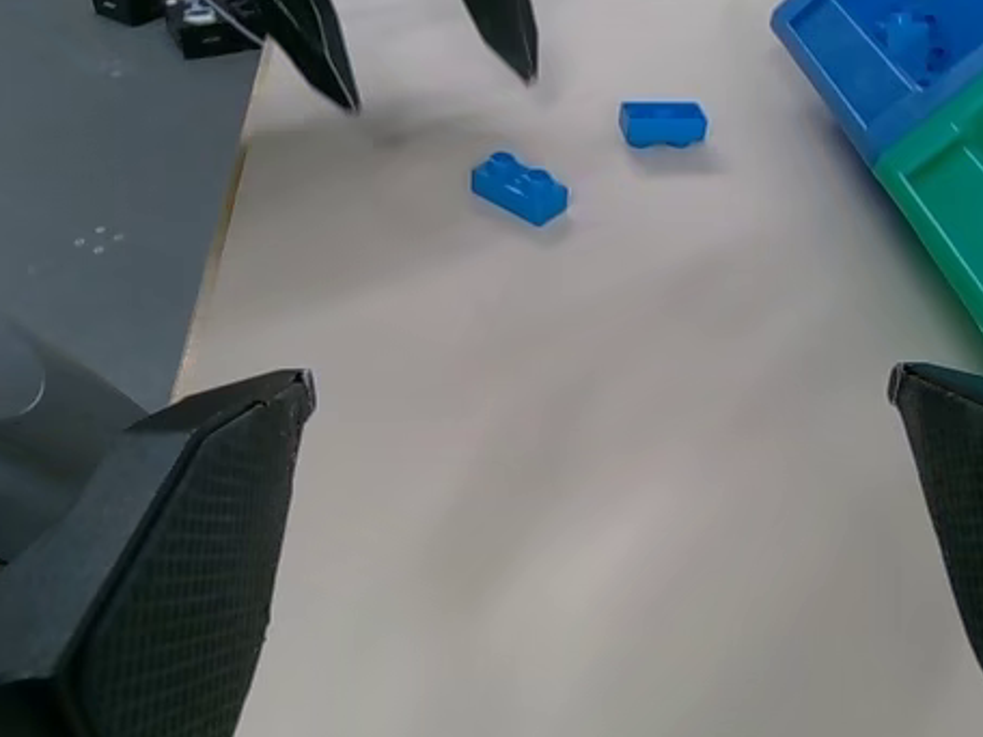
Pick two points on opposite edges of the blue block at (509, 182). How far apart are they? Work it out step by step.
Physical span ≈ 3.3 cm
Edge pixels: (478, 166), (562, 210)
Span in the image = sqrt((562 - 478)^2 + (210 - 166)^2) = 95 px
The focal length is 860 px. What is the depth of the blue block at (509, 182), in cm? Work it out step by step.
Distance = focal length * physical span / span in the image = 860 * 3.3 / 95 = 29.9 cm
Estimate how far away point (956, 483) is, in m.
0.089
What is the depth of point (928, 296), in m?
0.260
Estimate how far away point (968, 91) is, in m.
0.251
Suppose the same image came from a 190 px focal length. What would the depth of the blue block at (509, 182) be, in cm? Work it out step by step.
Distance = focal length * physical span / span in the image = 190 * 3.3 / 95 = 6.6 cm
